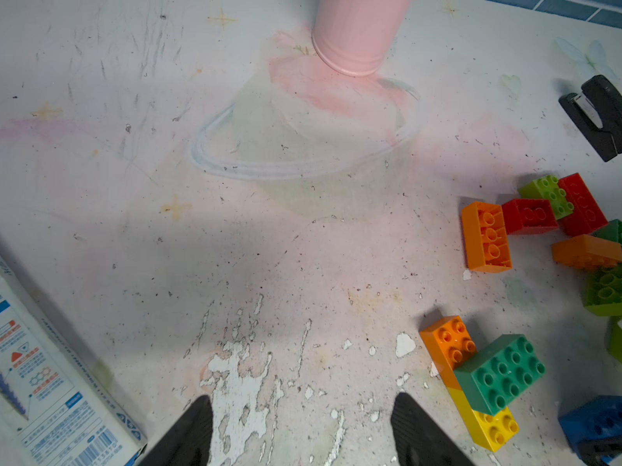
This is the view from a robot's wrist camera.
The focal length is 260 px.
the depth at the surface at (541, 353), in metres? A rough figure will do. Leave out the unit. 0.26
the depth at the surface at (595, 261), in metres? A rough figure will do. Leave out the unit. 0.28
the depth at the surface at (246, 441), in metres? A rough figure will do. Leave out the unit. 0.18
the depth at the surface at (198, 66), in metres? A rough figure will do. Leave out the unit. 0.28
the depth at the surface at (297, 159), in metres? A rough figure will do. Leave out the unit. 0.27
